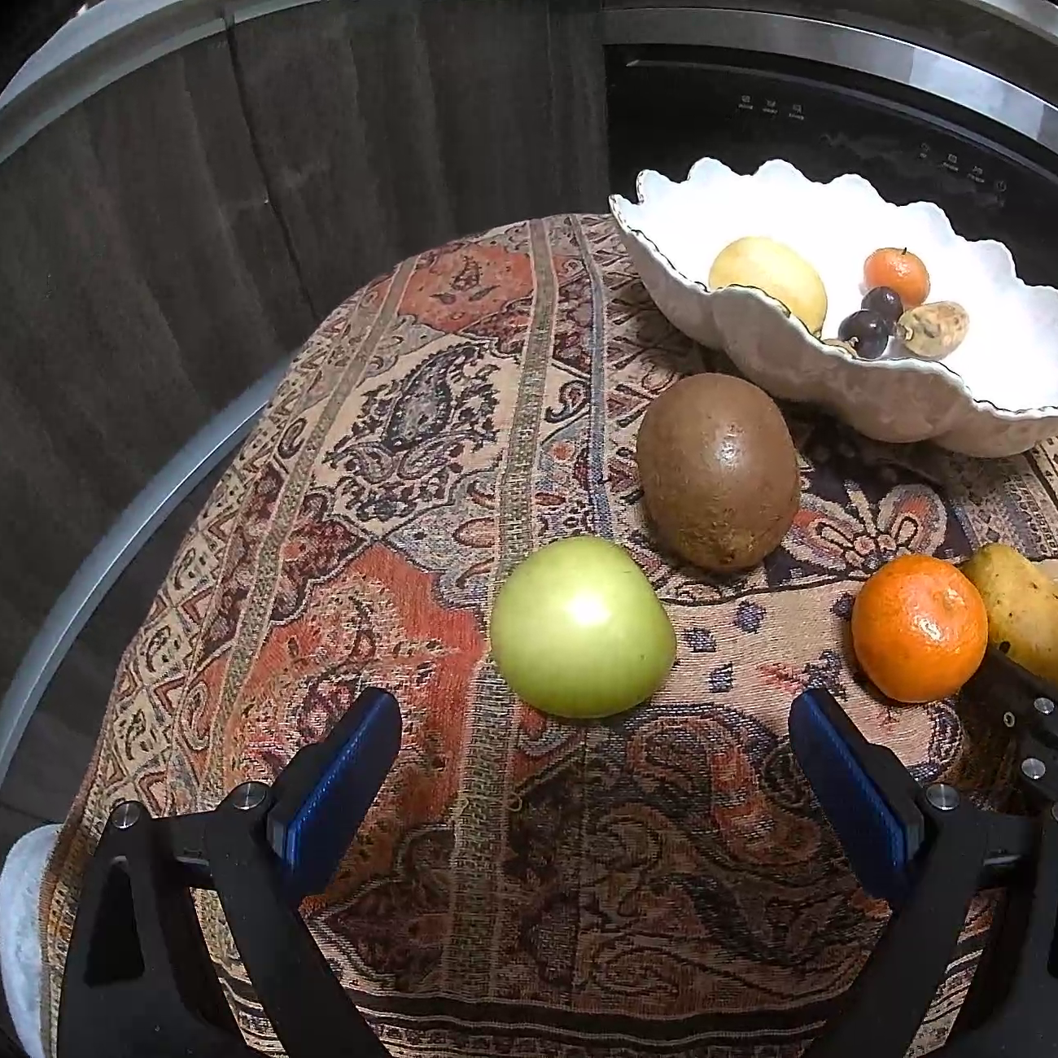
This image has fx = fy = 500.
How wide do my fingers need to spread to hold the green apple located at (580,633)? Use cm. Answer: Just about 4.3 cm.
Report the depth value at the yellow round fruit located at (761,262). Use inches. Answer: Somewhere near 7.6 in.
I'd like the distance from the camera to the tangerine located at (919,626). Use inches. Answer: Close to 4.7 in.
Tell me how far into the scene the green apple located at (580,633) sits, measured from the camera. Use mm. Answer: I'd estimate 115 mm.
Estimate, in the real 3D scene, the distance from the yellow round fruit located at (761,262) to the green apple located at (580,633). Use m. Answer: Straight line: 0.189 m.
